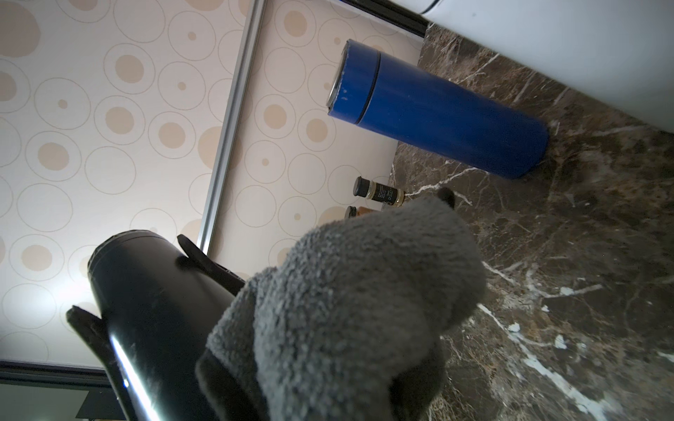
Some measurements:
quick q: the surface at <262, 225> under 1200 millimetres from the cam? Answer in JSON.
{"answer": true}
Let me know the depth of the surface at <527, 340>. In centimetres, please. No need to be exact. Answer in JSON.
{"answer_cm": 22}
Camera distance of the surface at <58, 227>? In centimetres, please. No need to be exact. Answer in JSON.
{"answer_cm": 55}
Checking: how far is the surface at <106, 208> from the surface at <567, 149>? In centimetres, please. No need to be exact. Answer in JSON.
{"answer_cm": 84}
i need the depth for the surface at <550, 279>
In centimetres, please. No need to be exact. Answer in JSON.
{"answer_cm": 21}
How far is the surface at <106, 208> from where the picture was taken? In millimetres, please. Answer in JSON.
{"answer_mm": 564}
